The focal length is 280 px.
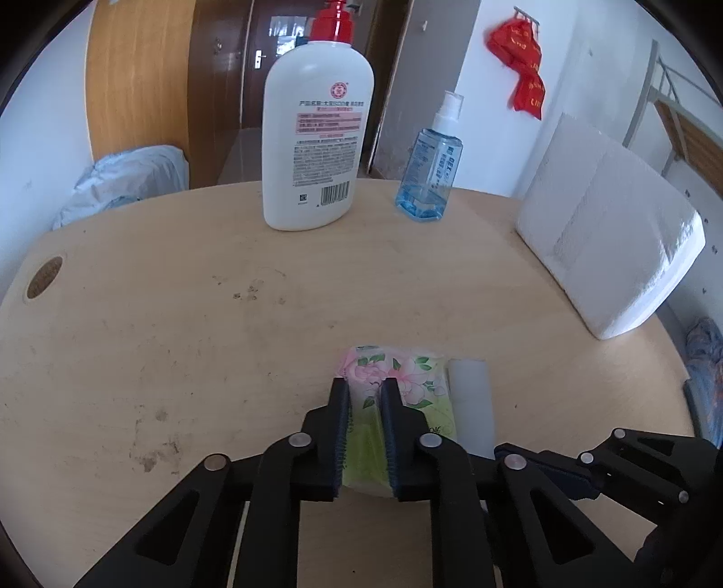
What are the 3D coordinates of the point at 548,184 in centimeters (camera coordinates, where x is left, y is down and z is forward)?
(-19.5, -13.7, 22.1)

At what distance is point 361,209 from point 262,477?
0.235 meters

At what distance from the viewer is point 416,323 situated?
0.170 m

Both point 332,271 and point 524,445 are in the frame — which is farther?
point 332,271

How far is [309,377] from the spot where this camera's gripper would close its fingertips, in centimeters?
2.7

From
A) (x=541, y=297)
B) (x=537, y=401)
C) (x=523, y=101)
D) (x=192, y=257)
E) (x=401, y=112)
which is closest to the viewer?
(x=537, y=401)

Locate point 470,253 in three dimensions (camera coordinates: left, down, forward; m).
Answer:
(-0.096, -0.055, 0.234)

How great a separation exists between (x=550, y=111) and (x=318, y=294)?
1.995 meters

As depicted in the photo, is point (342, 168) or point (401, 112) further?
point (401, 112)

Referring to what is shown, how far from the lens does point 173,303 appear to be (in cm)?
14.6

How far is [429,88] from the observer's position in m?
1.159

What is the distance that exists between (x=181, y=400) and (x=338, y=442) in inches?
3.51

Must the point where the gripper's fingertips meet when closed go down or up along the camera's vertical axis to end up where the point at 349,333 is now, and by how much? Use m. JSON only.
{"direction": "up", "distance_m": 0.024}

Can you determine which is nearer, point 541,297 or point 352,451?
point 352,451

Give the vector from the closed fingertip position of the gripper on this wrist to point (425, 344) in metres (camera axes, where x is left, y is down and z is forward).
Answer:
(-0.037, -0.017, 0.030)

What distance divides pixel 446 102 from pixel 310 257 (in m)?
0.173

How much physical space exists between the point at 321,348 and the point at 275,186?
11.7 cm

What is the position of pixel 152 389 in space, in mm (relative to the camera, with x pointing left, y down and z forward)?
(109, 39, 110)

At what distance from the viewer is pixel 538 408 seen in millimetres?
142

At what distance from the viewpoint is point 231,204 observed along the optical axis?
0.224m

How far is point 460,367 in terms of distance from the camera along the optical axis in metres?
0.147

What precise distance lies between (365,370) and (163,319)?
12.5cm

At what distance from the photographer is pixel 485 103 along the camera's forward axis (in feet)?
3.482

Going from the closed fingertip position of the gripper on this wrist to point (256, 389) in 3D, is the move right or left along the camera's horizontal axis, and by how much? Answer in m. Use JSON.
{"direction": "left", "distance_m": 0.052}

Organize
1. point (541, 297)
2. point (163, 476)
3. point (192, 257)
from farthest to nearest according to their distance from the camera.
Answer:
1. point (541, 297)
2. point (192, 257)
3. point (163, 476)

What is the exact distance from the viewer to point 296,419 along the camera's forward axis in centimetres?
12.0

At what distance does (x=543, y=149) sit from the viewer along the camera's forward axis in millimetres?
1339
